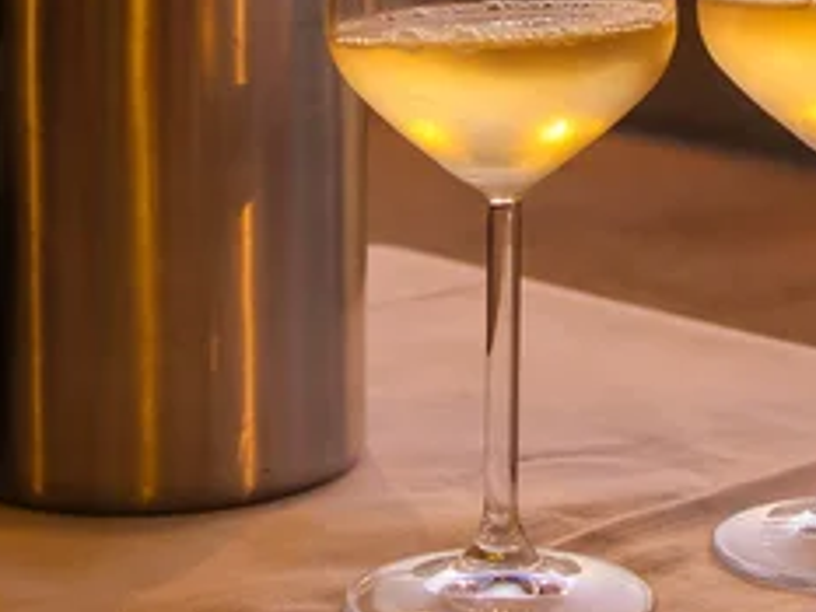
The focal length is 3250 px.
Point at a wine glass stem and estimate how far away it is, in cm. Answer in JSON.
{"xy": [502, 400], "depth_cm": 77.8}
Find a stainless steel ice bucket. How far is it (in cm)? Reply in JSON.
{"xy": [145, 162], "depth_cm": 85.4}
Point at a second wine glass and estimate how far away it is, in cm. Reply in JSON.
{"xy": [499, 68], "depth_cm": 79.3}
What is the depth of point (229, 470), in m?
0.868
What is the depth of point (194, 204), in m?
0.857
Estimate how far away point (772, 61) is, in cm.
85.4
